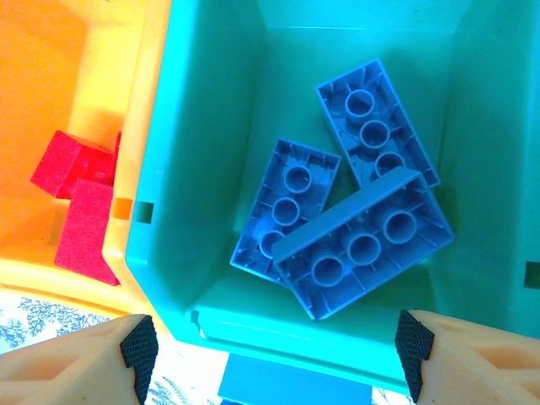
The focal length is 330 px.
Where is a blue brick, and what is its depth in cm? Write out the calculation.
Position in the image: (385, 228)
Edges: (290, 286), (434, 198)
Apparent size = √((434 − 290)² + (286 − 198)²) = 169 px
True size ≈ 6.3 cm
Distance = focal length × true size ÷ apparent size = 330 × 6.3 ÷ 169 = 12.3 cm
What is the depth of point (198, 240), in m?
0.137
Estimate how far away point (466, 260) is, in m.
0.117
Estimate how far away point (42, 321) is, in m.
0.203
